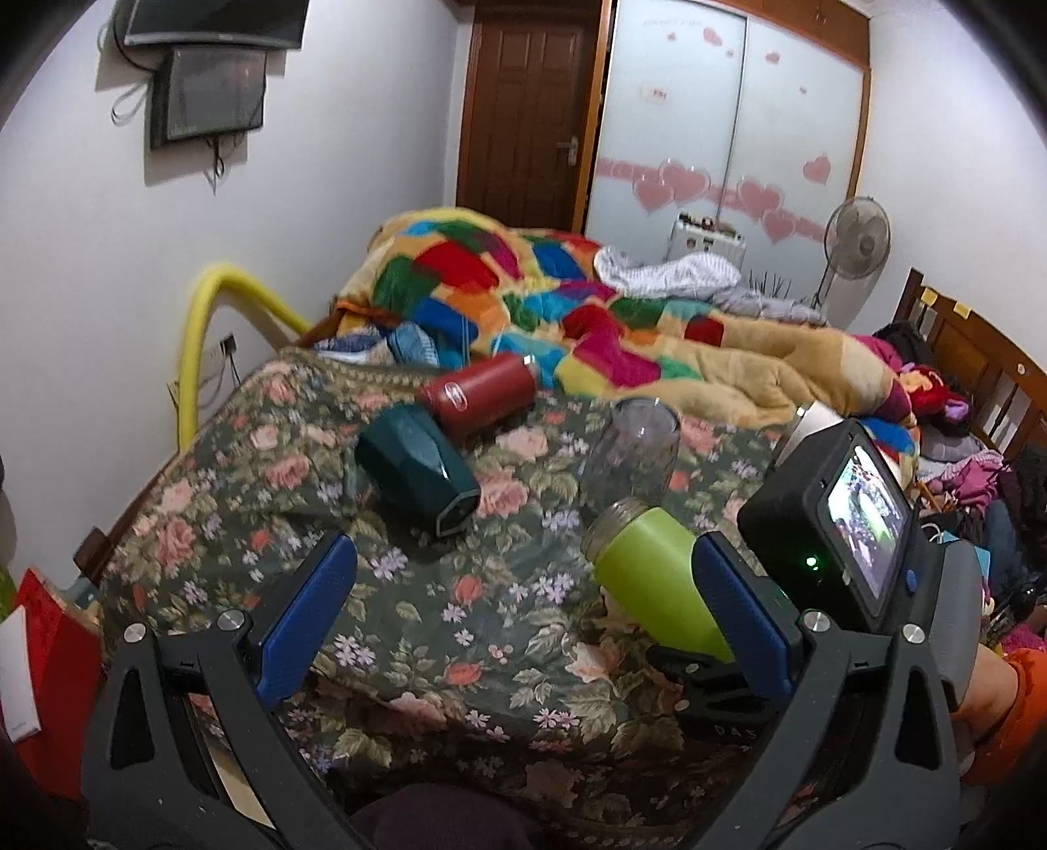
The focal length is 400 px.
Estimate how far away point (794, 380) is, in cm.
64.6
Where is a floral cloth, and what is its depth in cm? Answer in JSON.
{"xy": [478, 659], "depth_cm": 22.3}
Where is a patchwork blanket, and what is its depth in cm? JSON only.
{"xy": [489, 288], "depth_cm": 76.7}
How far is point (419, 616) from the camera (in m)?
0.243
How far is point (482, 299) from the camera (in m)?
0.728
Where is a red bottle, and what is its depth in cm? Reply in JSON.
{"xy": [478, 397], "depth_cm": 35.6}
